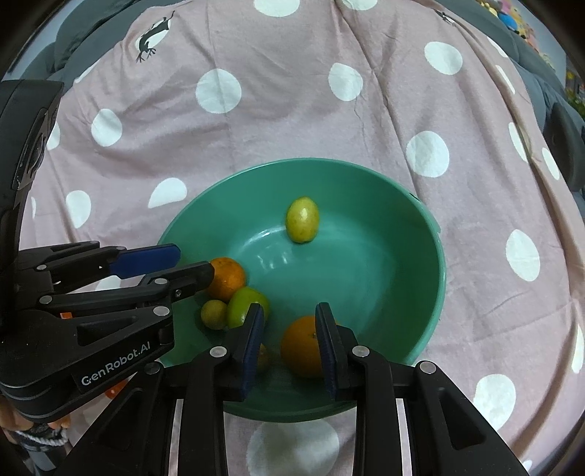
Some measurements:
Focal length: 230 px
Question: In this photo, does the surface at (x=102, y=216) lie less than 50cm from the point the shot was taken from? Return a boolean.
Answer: True

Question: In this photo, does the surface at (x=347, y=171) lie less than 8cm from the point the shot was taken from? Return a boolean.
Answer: False

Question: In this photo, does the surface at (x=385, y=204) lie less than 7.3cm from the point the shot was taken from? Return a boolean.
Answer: False

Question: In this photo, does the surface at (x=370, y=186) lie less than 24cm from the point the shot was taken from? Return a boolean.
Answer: True

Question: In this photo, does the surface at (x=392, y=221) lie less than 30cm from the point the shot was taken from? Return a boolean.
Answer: True

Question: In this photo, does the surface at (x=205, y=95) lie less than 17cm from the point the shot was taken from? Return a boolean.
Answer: False

